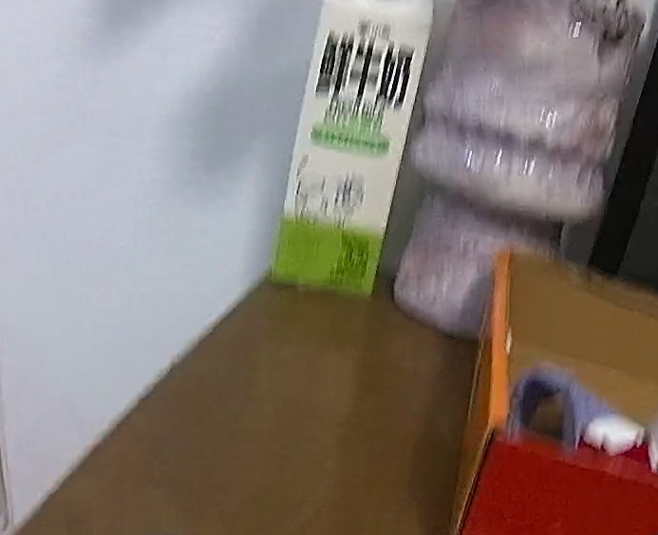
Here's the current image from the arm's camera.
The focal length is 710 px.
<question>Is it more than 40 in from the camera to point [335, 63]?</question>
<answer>no</answer>
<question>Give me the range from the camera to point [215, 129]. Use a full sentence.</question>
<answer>The distance from the camera to point [215, 129] is 23.9 in.</answer>
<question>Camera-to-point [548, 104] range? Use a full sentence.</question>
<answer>From where the picture was taken, point [548, 104] is about 15.9 in away.</answer>
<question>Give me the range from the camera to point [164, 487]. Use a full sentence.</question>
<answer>From the look of it, point [164, 487] is 11.0 in from the camera.</answer>
